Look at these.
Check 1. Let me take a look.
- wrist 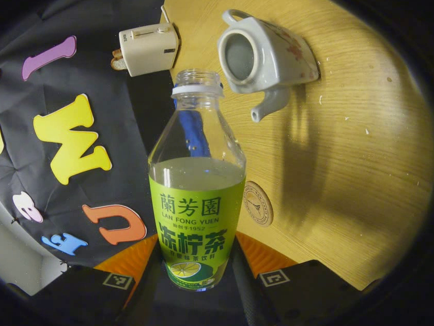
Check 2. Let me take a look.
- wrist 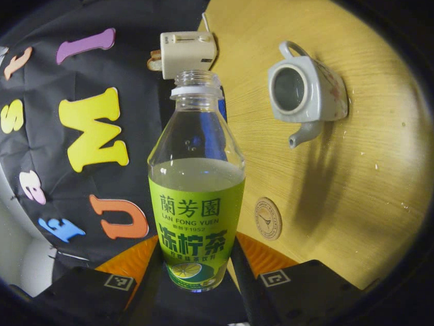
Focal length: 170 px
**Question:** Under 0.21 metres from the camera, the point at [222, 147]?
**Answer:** Yes.

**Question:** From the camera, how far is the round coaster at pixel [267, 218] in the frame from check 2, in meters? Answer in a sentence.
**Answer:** The picture puts the round coaster at pixel [267, 218] in the frame from check 2 at a depth of 0.267 metres.

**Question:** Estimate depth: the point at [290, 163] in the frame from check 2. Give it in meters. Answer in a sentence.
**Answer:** The distance from the camera to the point at [290, 163] in the frame from check 2 comes out to 0.205 metres.

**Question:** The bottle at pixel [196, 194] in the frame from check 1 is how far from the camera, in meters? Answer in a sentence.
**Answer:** The camera depth at the bottle at pixel [196, 194] in the frame from check 1 is 0.078 metres.

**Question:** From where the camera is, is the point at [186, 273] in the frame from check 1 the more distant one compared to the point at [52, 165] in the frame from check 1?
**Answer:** No.

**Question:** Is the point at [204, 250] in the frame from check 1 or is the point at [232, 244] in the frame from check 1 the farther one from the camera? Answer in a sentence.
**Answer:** Ranking the point at [204, 250] in the frame from check 1 and the point at [232, 244] in the frame from check 1 by depth, the farther comes out as the point at [232, 244] in the frame from check 1.

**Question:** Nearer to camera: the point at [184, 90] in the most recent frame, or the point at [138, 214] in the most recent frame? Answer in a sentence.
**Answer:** When the point at [184, 90] in the most recent frame and the point at [138, 214] in the most recent frame are compared by distance to the camera, the closer is the point at [184, 90] in the most recent frame.

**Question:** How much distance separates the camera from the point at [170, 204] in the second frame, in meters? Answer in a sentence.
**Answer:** Judging by eye, the point at [170, 204] in the second frame is 0.080 metres from the camera.

